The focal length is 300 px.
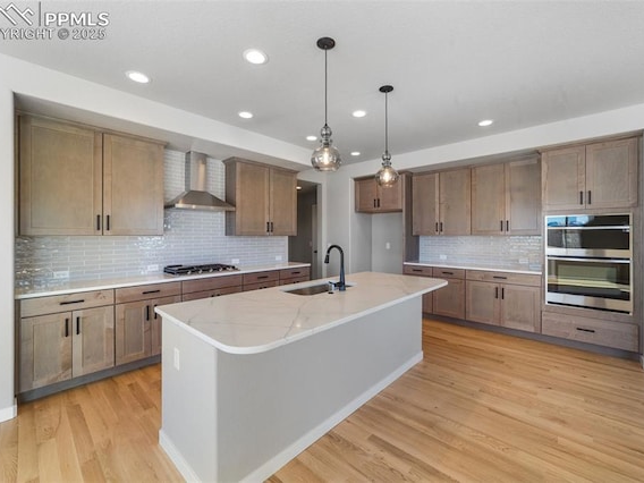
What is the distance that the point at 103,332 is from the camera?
282 cm

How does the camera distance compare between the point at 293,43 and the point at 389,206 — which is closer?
the point at 293,43

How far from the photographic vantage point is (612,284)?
3.20 m

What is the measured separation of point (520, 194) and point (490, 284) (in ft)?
4.26

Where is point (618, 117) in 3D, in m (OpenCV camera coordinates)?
(3.09, -1.29, 3.00)

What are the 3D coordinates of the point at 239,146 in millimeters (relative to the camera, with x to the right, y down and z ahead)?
(-1027, -1193, 3767)

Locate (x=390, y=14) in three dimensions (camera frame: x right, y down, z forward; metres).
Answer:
(0.41, -1.34, 1.74)

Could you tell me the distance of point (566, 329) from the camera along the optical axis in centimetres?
348

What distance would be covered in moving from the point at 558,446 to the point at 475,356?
143cm

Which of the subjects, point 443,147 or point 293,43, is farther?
point 443,147

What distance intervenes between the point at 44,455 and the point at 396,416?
91.4 inches

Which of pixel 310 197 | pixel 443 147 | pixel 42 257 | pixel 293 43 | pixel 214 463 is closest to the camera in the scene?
pixel 214 463

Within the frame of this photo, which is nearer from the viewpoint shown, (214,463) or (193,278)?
(214,463)

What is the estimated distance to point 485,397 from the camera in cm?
248

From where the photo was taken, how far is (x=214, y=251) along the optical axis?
4276 mm

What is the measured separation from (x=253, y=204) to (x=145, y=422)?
2825 millimetres

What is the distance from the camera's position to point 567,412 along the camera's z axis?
7.39ft

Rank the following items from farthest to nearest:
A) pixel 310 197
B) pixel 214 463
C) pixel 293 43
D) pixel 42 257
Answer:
pixel 310 197 → pixel 42 257 → pixel 293 43 → pixel 214 463

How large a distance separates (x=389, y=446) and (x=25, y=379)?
2.88 meters

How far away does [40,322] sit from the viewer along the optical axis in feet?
8.24

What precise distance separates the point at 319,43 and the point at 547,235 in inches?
135

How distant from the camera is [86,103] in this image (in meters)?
2.62

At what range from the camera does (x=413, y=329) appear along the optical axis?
124 inches
